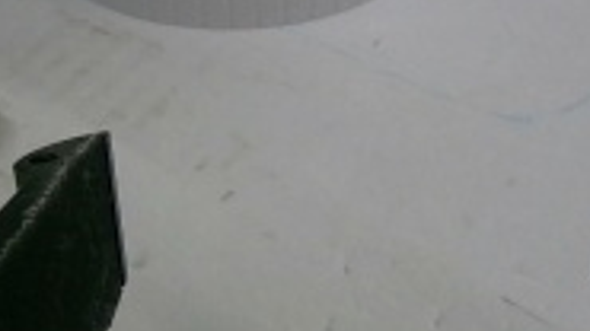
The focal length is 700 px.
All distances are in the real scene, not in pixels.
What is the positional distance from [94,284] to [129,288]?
85 mm

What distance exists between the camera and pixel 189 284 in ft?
0.600

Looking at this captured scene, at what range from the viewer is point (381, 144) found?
218 millimetres

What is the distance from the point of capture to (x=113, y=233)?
11.4cm

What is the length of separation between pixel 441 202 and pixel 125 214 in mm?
91

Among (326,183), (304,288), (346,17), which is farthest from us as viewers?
(346,17)

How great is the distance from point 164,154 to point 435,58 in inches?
4.00

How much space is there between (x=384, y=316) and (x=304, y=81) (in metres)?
0.095

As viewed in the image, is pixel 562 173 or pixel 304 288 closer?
pixel 304 288

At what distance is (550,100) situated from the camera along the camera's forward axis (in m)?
0.233

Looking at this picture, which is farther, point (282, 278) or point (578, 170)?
point (578, 170)

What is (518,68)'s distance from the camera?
0.803 feet

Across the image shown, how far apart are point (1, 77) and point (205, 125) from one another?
0.247 ft

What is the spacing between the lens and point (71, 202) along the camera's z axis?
9.4cm

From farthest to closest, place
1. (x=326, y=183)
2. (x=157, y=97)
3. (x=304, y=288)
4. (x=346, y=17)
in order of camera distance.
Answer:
(x=346, y=17) > (x=157, y=97) > (x=326, y=183) > (x=304, y=288)

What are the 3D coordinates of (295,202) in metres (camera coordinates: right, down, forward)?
(0.000, 0.011, 0.202)

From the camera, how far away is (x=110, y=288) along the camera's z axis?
108 millimetres

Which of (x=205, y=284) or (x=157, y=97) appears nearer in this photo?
(x=205, y=284)

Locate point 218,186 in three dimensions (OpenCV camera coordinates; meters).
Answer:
(-0.023, 0.006, 0.206)

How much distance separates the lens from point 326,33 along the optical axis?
0.257m

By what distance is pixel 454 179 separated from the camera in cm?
20.9

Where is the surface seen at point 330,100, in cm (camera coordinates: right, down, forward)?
(1.2, -2.1, 23.3)

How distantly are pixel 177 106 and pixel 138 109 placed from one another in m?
0.012
